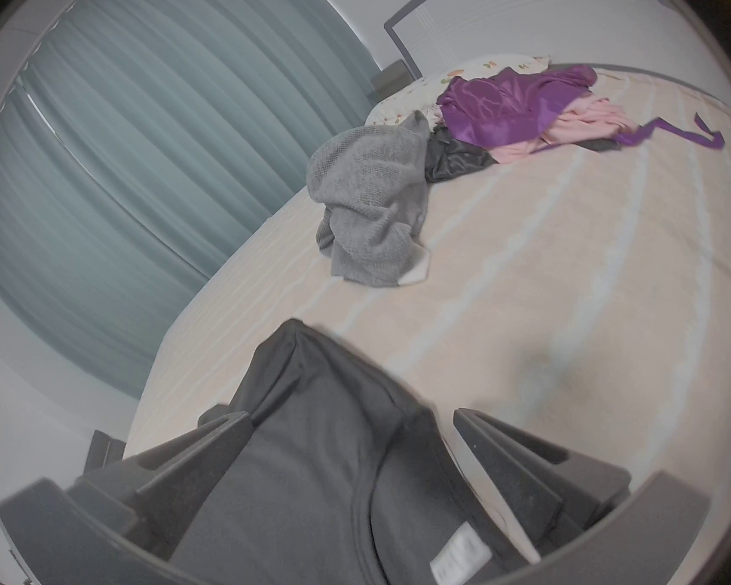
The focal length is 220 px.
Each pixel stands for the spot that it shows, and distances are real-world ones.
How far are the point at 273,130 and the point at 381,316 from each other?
1.357 meters

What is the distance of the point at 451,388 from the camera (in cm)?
12.8

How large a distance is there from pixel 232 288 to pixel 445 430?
0.618m

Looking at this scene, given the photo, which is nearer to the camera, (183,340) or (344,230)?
(344,230)

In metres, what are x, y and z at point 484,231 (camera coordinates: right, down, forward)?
(0.112, -0.057, 0.194)

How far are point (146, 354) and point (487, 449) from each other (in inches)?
86.72

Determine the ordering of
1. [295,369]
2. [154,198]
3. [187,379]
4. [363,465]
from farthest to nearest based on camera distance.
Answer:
[154,198], [187,379], [295,369], [363,465]

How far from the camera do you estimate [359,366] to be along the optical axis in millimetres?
156

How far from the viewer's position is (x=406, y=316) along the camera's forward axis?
18.2 cm

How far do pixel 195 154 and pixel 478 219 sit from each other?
1.425 metres

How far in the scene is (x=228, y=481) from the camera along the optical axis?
0.147m

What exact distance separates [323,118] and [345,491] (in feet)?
5.083

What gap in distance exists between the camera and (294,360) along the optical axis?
0.191 m

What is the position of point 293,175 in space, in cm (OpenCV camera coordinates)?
(-41.7, -69.8, 119.9)

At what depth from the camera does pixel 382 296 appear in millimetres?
212

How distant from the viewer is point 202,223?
3.576ft

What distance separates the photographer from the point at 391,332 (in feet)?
0.586

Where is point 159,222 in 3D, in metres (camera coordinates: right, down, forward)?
(-1.202, -0.434, 0.966)

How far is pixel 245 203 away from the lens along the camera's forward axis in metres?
1.151

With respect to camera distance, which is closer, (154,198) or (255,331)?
(255,331)

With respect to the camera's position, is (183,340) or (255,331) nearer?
(255,331)

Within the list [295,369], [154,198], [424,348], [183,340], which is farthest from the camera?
[154,198]

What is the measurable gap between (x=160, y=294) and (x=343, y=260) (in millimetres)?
1628
